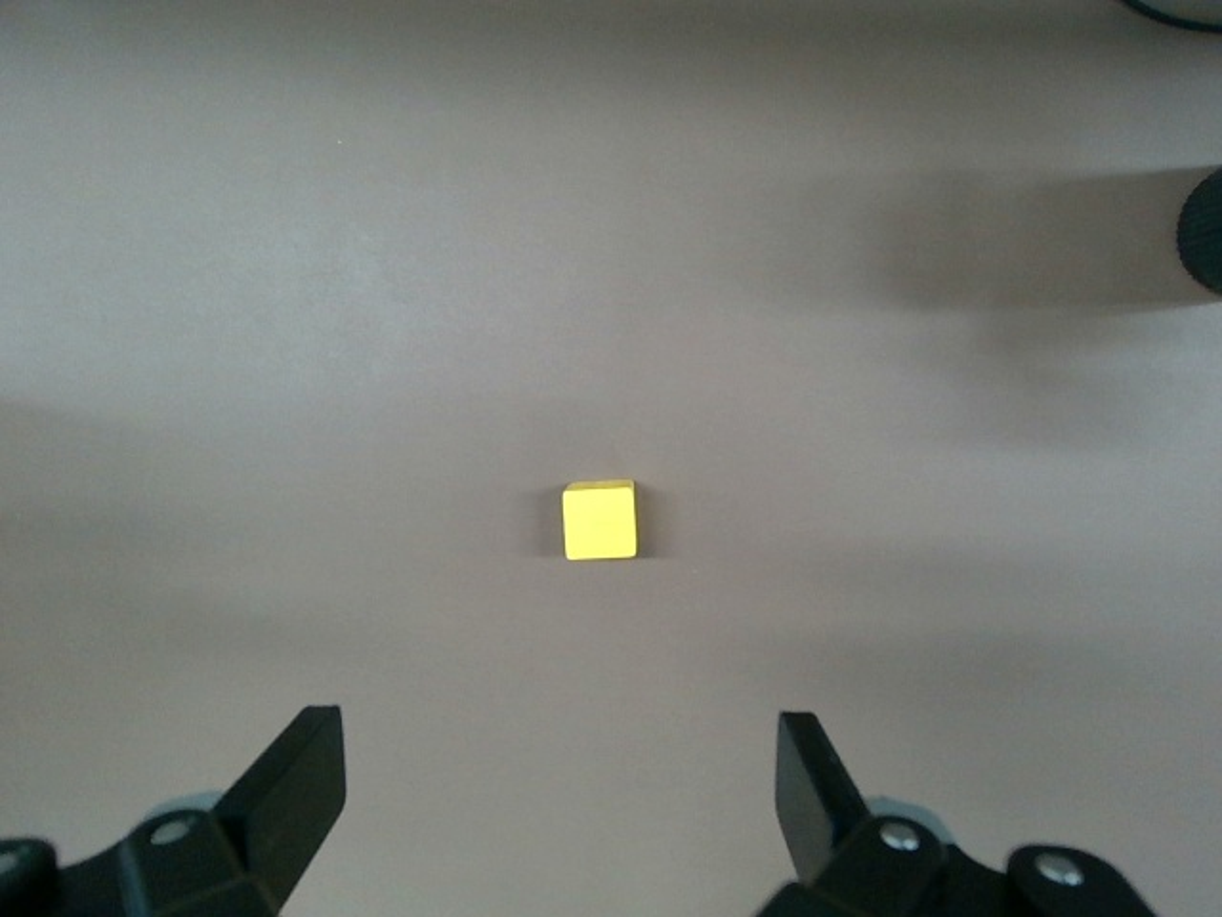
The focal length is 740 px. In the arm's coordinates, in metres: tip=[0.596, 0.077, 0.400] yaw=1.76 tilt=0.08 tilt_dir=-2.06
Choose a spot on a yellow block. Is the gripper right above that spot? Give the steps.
Yellow block: pixel (596, 520)
Going straight down, the gripper lands at: (627, 513)
Error right in the picture ≈ -0.021 m
Error up in the picture ≈ -0.005 m
Picture right, in the arm's axes = (cos(yaw), sin(yaw)) = (cos(1.76), sin(1.76)) = (-0.188, 0.982)
Picture up, in the arm's axes = (-sin(yaw), cos(yaw)) = (-0.982, -0.188)
Move = error right * picture right + error up * picture up = -0.021 * (-0.188, 0.982) + (-0.005) * (-0.982, -0.188) = (0.009, -0.020) m
Goal = tip + move = (0.596, 0.077) + (0.009, -0.020) = (0.605, 0.057) m
Length of the move = sqrt(0.009^2 + (-0.020)^2) = 0.022 m
Lined up (within 0.02 m)? 0.022 >= 0.02, so no
